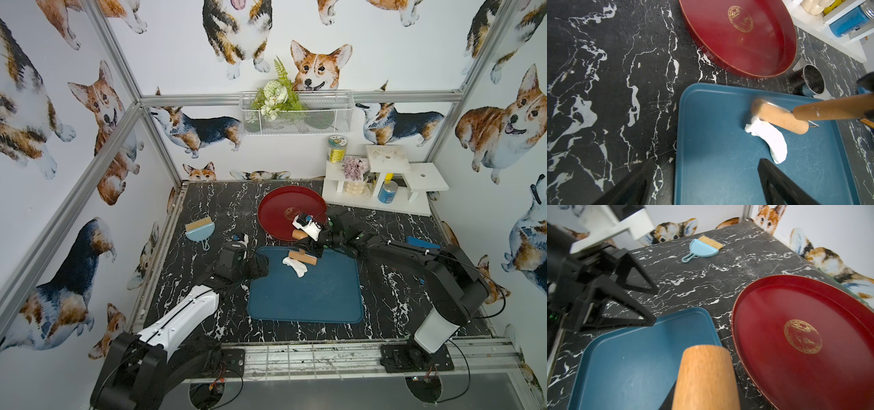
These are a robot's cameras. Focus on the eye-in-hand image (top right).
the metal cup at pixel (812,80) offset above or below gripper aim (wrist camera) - up 3 mm
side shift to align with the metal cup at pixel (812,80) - right 259 mm
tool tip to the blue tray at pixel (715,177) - 89 mm
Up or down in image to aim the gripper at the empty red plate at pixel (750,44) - up
